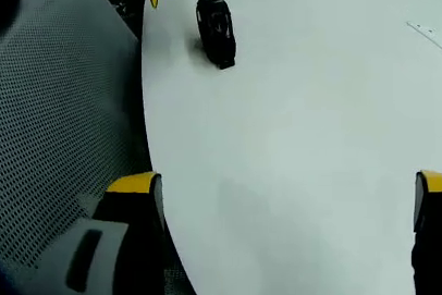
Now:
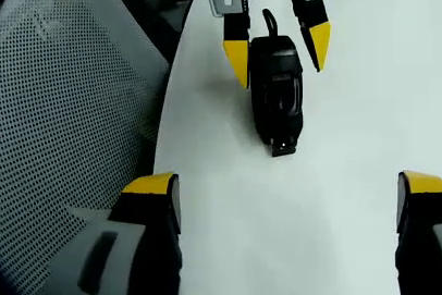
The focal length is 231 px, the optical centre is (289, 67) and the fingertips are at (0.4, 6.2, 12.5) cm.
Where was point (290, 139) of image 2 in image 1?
[230, 53]
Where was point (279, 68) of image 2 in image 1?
[215, 8]
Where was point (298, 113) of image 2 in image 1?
[233, 38]
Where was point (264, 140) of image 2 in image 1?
[213, 61]
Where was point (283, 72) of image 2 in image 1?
[218, 10]
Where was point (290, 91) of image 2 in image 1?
[224, 21]
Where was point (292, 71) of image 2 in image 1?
[223, 10]
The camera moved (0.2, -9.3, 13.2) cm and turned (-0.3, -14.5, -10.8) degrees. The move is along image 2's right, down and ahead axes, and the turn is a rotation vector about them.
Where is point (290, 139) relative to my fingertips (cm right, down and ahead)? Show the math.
In image 1: (230, 53)
Lens distortion: small
Without the rotation = (230, 53) rotated by (0.3, 14.5, 10.8) degrees = (293, 47)
Parallax in y = 47 - 139 = -92 px
Pixels from centre = 47 - 67 = -20 px
Depth = (focal length · move down - pixels from centre · move ahead) / parallax = (231 · (-9.3) - (-20) · 13.2) / (-92) = (-2148.3 - (-264)) / (-92) = -1884.3 / (-92) = 20.5 cm
Right of the camera ≈ 0.1 cm
Down from the camera ≈ 6.6 cm
From the fingertips = (right, down, depth) - fingertips = (0.1, 6.6, 20.5) - (0.4, 6.2, 12.5) = (-0.3, 0.4, 8.0) cm
Between the fingers? no
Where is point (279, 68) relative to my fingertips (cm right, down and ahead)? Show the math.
In image 1: (215, 8)
Lens distortion: too large to triangulate
Estimated depth ≈ 19.2 cm
Right of the camera = (x - centre x) · depth / focal length = (279 - 289) · 19.2 / 231 = -0.8 cm
Down from the camera = (y - centre y) · depth / focal length = (68 - 67) · 19.2 / 231 = 0.1 cm
From the fingertips = (right, down, depth) - fingertips = (-0.8, 0.1, 19.2) - (0.4, 6.2, 12.5) = (-1.2, -6.1, 6.7) cm
Between the fingers? no
